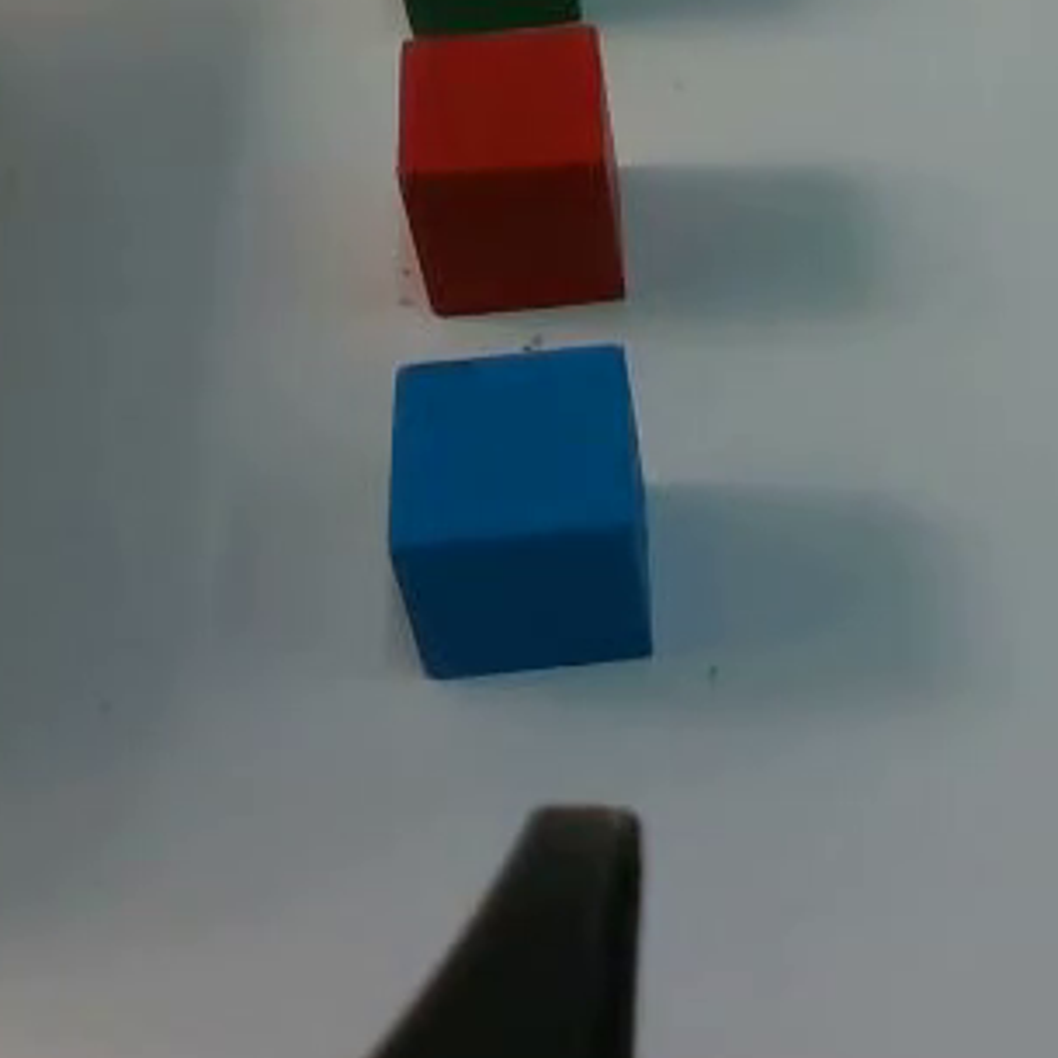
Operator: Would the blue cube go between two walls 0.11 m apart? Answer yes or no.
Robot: Yes
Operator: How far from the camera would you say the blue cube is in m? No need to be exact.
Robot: 0.41
